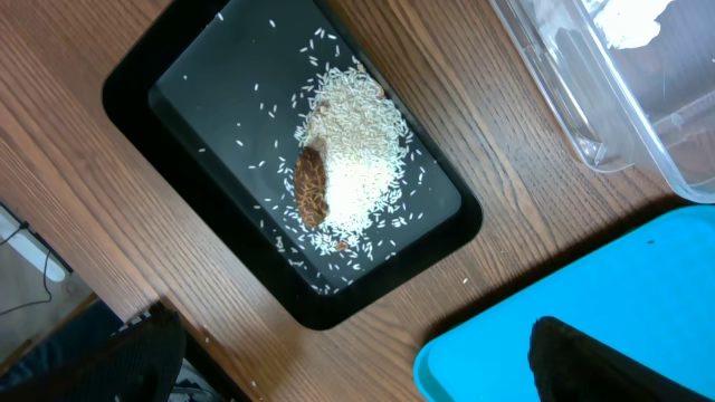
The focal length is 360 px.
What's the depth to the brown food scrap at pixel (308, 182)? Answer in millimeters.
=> 293 millimeters
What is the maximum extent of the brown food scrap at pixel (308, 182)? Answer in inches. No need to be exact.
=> 3 inches
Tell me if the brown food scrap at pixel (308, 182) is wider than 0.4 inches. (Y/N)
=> Y
